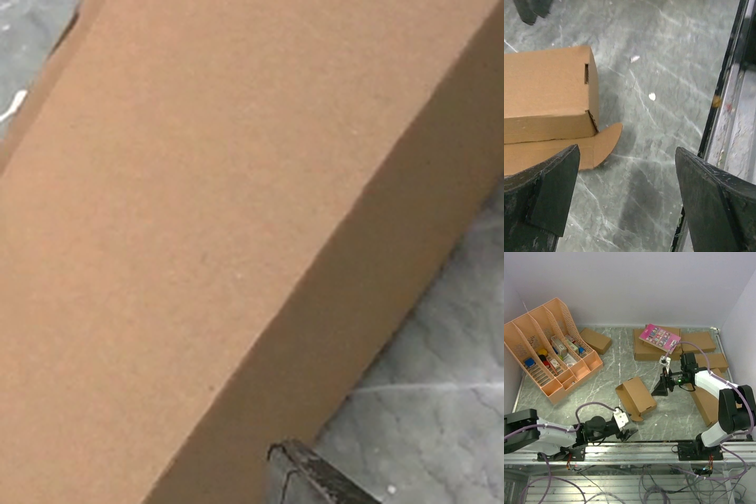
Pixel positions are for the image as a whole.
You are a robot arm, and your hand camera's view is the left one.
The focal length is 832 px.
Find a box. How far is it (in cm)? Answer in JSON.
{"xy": [275, 211], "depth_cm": 17.5}
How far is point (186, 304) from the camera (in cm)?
18.4
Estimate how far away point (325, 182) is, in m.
0.169
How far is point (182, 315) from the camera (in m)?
0.184
